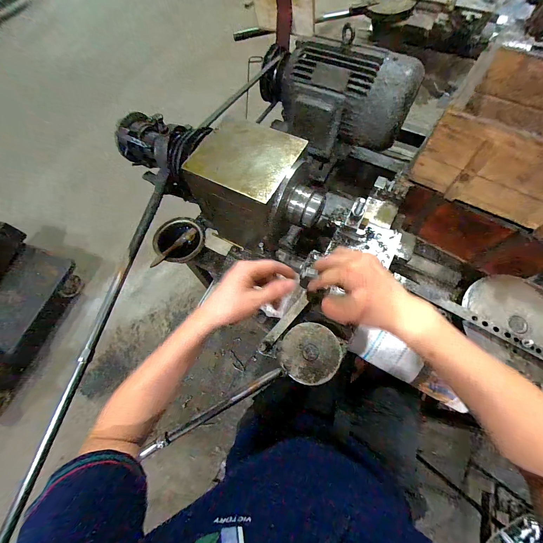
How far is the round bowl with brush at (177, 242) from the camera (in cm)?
67.4
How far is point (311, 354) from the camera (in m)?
0.423
